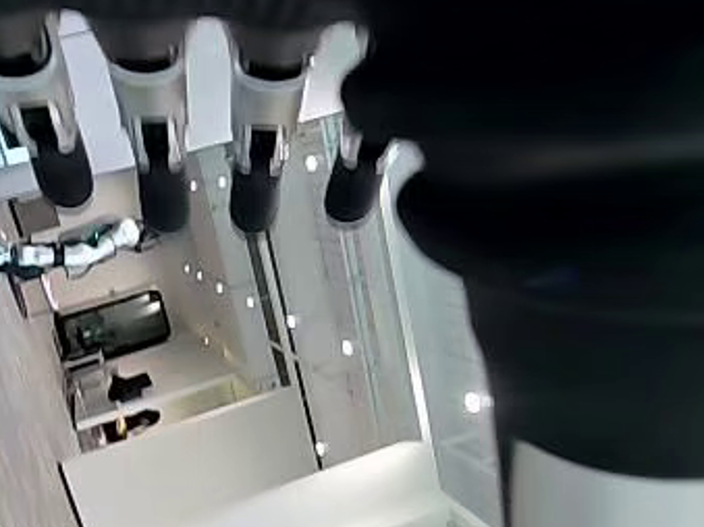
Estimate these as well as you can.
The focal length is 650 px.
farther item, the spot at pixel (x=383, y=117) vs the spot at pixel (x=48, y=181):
the spot at pixel (x=48, y=181)
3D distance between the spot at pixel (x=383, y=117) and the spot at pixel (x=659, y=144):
3 cm
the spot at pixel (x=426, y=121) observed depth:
8 cm
